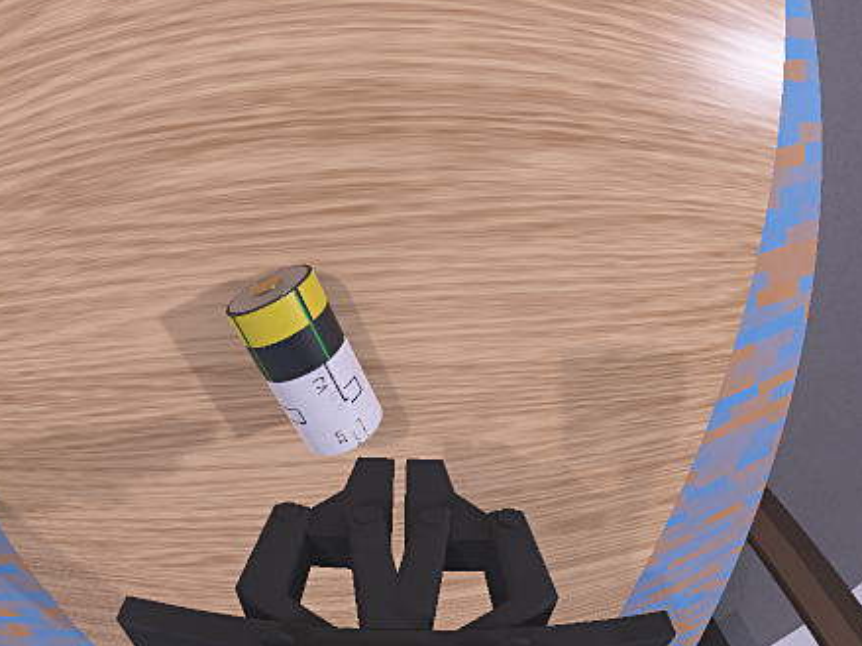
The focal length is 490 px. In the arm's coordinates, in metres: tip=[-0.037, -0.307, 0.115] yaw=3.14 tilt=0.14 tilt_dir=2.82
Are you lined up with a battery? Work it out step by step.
Battery: at (307, 360)
Where the gripper would land: (382, 365)
Gap right in the picture ≈ -0.021 m
Gap up in the picture ≈ 0.017 m
Picture right, in the arm's axes = (cos(yaw), sin(yaw)) = (cos(3.14), sin(3.14)) = (-1.000, 0.002)
Picture up, in the arm's axes = (-sin(yaw), cos(yaw)) = (-0.002, -1.000)
Move = gap right * picture right + gap up * picture up = -0.021 * (-1.000, 0.002) + 0.017 * (-0.002, -1.000) = (0.021, -0.017) m
Target = tip + move = (-0.037, -0.307) + (0.021, -0.017) = (-0.016, -0.324) m
Length of the move = sqrt(0.021^2 + (-0.017)^2) = 0.027 m
Lined up (within 0.02 m)? 0.027 >= 0.02, so no
